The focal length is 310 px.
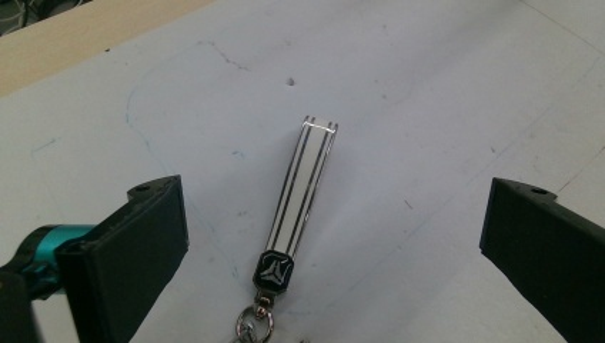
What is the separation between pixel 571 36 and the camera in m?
0.221

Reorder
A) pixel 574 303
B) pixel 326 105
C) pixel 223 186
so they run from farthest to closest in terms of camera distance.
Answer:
pixel 326 105 → pixel 223 186 → pixel 574 303

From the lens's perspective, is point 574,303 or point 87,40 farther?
point 87,40

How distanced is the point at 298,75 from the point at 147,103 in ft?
0.308

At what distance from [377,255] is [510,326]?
67 millimetres

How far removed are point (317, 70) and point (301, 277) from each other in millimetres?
127

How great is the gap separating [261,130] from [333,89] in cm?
5.3

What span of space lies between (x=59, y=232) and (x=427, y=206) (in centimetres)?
15.4

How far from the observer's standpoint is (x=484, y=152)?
17.9 centimetres

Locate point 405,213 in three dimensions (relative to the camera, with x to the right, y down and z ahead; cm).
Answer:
(5.4, 2.2, 16.2)

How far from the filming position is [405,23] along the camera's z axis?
221 millimetres

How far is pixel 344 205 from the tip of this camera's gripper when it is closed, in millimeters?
52

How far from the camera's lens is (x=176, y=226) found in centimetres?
8.1

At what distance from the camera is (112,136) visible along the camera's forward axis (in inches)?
6.91

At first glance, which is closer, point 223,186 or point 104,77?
point 223,186

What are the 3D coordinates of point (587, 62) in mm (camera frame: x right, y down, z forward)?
(195, -75, 211)

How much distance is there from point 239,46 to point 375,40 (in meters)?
0.094

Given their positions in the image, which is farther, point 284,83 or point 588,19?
point 588,19

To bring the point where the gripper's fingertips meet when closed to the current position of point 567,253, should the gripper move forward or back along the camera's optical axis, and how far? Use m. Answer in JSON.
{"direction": "back", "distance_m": 0.046}

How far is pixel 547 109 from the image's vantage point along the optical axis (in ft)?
0.634

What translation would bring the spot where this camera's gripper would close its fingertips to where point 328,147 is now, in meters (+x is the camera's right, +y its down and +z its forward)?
(0.004, -0.020, 0.049)

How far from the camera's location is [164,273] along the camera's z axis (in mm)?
76

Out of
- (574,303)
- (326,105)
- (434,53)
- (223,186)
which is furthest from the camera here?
(434,53)

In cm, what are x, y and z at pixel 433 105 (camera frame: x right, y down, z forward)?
(8.1, -4.1, 19.2)

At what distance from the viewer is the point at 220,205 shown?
161mm

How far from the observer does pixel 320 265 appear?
0.150 meters

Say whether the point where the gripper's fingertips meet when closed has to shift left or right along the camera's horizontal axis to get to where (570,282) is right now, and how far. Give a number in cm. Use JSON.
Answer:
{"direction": "right", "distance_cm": 4.9}
